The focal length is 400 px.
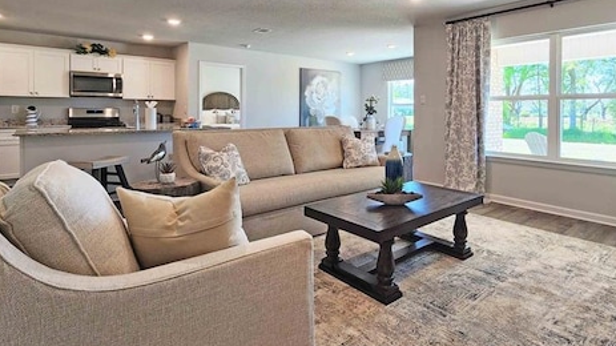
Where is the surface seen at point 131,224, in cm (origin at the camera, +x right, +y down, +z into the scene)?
(-58, 17, 139)

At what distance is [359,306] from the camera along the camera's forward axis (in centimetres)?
222

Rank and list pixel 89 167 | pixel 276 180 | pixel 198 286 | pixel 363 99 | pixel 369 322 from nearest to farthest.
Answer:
1. pixel 198 286
2. pixel 369 322
3. pixel 276 180
4. pixel 89 167
5. pixel 363 99

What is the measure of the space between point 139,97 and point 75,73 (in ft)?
3.19

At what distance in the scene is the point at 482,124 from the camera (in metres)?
4.56

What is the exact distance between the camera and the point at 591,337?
5.94 feet

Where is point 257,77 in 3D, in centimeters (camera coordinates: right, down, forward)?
(-94, -183, 778)

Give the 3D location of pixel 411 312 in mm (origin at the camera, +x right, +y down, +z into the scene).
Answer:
(569, 756, 2125)

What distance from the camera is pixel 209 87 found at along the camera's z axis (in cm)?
739

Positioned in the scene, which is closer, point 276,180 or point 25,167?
point 276,180

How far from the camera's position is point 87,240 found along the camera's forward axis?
3.91 feet

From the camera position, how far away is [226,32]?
20.0 feet

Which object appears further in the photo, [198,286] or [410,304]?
[410,304]

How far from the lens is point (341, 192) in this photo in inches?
143

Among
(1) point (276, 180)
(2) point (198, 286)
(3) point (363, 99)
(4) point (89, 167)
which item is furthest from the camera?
(3) point (363, 99)

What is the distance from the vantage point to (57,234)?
3.69 feet

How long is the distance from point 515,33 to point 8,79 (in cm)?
688

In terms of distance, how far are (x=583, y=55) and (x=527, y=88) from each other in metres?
0.65

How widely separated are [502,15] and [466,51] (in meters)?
0.54

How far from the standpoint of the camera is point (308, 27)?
5644 mm

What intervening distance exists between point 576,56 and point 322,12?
9.40 feet

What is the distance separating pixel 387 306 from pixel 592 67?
11.2 feet

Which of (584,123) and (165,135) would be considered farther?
(165,135)
